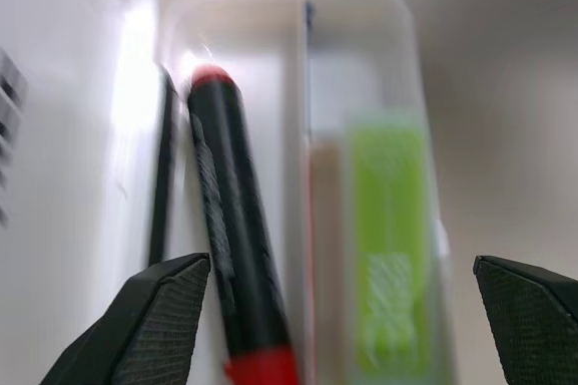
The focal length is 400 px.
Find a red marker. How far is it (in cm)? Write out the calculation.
Location: (260, 368)
Endpoints: (216, 278), (272, 266)
Apparent size = √((272 - 216)² + (278 - 266)²) = 57 px
Actual size ≈ 1.6 cm
Depth = focal length · actual size / apparent size = 400 · 1.6 / 57 = 11.2 cm
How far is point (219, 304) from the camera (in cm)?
11.2
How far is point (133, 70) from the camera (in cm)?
13.2
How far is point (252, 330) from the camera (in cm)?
10.7
